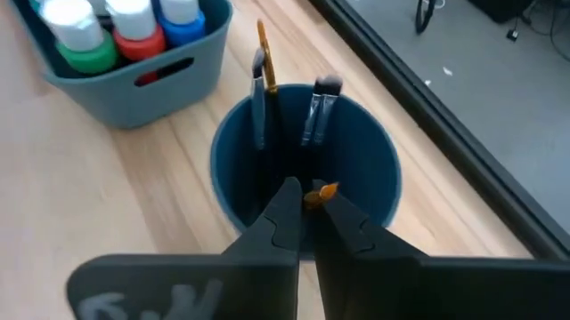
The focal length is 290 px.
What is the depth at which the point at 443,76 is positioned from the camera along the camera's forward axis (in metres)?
1.582

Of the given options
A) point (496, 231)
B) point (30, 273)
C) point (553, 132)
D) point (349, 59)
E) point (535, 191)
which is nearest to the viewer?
point (30, 273)

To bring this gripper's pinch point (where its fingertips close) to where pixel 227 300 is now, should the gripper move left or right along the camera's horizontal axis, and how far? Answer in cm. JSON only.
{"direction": "left", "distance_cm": 1.7}

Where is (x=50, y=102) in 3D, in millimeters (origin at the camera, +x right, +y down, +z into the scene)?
(-210, -53, 258)

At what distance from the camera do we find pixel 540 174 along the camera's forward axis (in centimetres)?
137.1

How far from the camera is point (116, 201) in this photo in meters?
0.229

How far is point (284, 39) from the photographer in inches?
13.20

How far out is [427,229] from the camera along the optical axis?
0.254m

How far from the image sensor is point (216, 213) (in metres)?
0.235

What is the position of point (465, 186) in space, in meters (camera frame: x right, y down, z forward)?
(0.179, 0.025, 0.280)

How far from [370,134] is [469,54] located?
1.979 metres

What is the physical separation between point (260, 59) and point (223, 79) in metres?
0.178

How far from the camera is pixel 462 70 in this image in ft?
5.325

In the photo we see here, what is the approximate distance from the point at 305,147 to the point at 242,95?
5.99 inches

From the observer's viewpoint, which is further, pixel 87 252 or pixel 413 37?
pixel 413 37

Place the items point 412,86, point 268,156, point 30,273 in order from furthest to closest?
point 412,86 > point 30,273 > point 268,156

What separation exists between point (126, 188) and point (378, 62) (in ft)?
0.926

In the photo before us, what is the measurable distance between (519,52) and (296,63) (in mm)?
2114

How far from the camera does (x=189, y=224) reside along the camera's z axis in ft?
0.751

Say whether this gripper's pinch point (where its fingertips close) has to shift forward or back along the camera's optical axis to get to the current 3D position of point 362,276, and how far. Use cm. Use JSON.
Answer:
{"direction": "back", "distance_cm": 5.8}

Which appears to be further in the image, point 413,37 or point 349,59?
point 413,37

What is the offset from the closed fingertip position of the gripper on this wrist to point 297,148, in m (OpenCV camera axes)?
(-0.002, -0.026, 0.057)

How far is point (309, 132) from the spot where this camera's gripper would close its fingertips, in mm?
55

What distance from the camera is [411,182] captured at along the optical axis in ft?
0.897

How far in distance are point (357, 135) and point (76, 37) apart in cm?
18.5

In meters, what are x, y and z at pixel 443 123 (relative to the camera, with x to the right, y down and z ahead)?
(0.163, -0.039, 0.291)

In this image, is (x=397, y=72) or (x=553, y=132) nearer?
(x=397, y=72)
